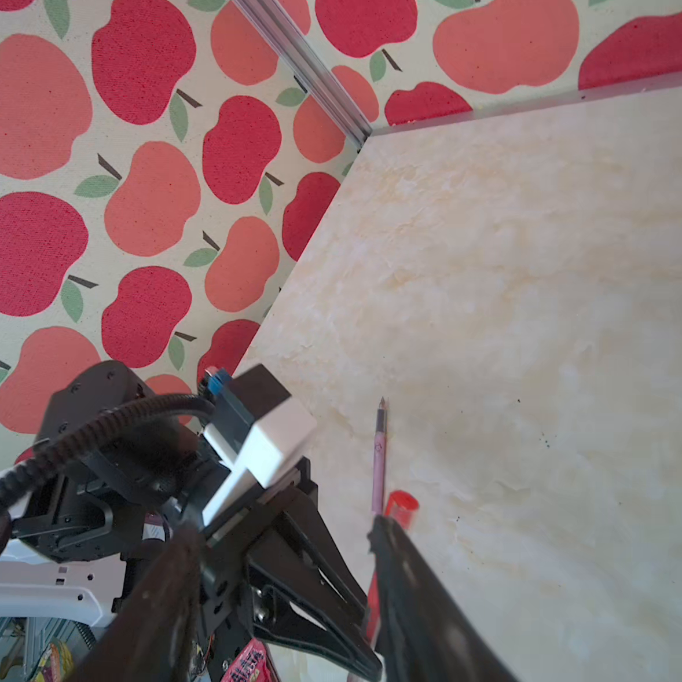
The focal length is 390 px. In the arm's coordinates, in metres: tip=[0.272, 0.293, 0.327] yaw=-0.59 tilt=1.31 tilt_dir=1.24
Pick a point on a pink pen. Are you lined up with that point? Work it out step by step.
Pink pen: pixel (377, 462)
Going straight down, the gripper lands at: (605, 635)
Gap right in the image ≈ -0.149 m
Gap up in the image ≈ 0.156 m
Image right, in the arm's axes = (cos(yaw), sin(yaw)) = (cos(-0.59), sin(-0.59)) = (0.831, -0.556)
Image up, in the arm's axes = (-sin(yaw), cos(yaw)) = (0.556, 0.831)
Move = gap right × image right + gap up × image up = -0.149 × (0.831, -0.556) + 0.156 × (0.556, 0.831) = (-0.037, 0.212) m
Target = tip + move = (0.272, 0.293) + (-0.037, 0.212) = (0.235, 0.505) m
Distance to move = √((-0.037)² + 0.212²) = 0.215 m
Lined up (within 0.02 m)? 0.215 ≥ 0.02, so no
